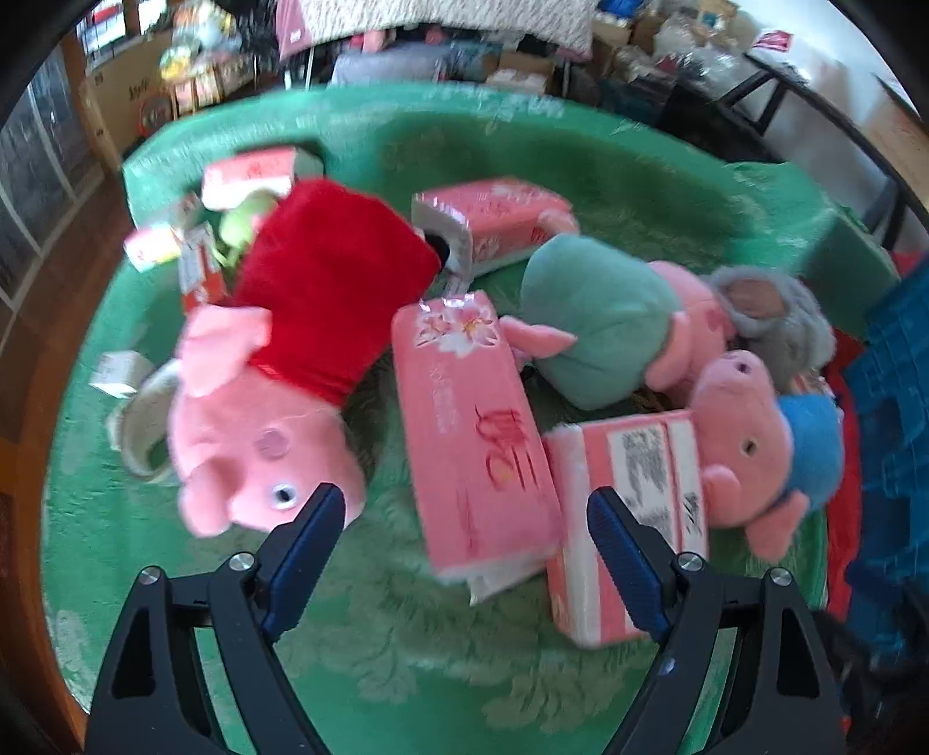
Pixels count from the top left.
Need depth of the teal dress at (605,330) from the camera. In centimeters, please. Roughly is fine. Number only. 17
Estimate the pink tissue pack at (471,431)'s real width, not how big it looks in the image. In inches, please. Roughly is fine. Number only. 2
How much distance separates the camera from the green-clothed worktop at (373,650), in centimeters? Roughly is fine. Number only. 16
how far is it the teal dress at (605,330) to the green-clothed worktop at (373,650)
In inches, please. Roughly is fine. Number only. 9
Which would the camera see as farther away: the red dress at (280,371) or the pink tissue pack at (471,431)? red dress
